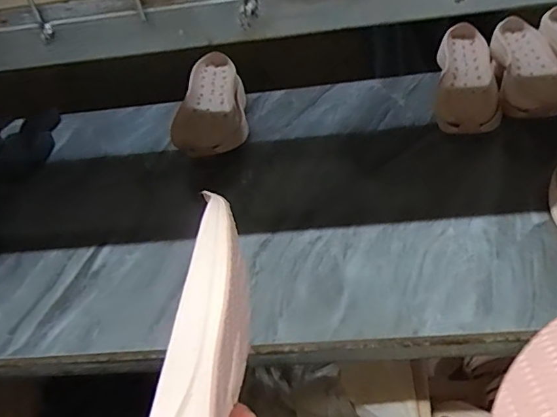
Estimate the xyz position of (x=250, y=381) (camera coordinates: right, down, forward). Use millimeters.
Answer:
(-75, 464, 1291)

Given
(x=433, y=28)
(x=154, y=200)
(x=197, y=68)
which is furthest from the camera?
(x=433, y=28)

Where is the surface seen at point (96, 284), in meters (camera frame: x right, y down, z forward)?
(-0.254, 0.107, 0.684)

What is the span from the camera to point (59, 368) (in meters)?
0.605

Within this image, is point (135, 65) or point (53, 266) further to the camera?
point (135, 65)

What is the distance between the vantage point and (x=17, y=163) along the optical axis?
1051 mm

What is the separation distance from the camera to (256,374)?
4.281 feet

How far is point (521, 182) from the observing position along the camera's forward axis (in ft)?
2.517

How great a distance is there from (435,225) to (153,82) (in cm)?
73.1

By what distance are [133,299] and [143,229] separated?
290 mm

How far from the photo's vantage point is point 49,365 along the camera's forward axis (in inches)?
23.86

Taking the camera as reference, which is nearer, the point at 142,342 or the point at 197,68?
the point at 142,342

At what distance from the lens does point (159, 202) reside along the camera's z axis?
922 millimetres

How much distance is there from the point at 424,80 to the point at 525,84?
22.8 cm

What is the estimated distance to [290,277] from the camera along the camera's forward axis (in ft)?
2.037

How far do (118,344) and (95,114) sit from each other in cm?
73.3

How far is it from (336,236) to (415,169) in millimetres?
216

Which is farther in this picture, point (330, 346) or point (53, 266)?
point (53, 266)

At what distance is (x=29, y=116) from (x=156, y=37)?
1.033 m

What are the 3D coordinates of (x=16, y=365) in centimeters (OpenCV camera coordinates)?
(-32.4, 19.4, 61.1)

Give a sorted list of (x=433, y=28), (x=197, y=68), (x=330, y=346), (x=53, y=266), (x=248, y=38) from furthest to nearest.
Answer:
(x=433, y=28) > (x=197, y=68) > (x=53, y=266) > (x=330, y=346) > (x=248, y=38)

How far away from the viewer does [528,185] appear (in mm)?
763

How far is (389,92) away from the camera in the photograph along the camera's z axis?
38.28 inches
